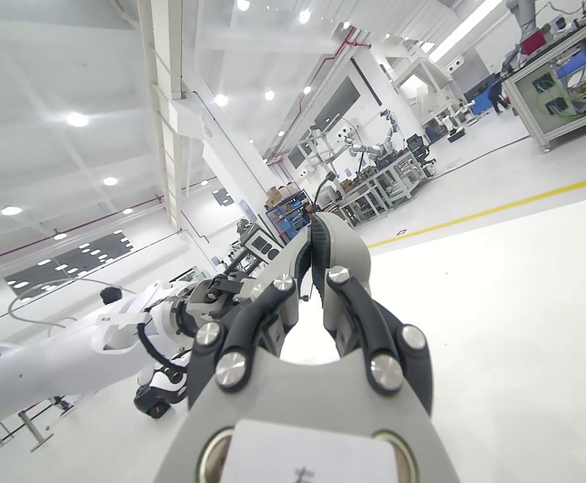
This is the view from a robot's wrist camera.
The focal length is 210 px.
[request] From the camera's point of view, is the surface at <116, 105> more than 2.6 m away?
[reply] yes
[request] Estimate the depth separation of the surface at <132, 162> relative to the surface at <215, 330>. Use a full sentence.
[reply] In this image, the surface at <132, 162> is behind the surface at <215, 330> by roughly 5.61 m.
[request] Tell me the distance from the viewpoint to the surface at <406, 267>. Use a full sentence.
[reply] The camera sees the surface at <406, 267> at a depth of 0.57 m.
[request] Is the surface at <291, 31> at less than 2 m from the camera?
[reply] no
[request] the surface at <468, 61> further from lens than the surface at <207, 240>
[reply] no
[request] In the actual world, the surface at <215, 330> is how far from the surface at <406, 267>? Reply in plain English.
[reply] Straight-line distance, the surface at <215, 330> to the surface at <406, 267>: 0.58 m.
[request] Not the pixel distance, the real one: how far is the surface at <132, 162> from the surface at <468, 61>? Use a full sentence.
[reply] The Euclidean distance from the surface at <132, 162> to the surface at <468, 61> measures 9.35 m.
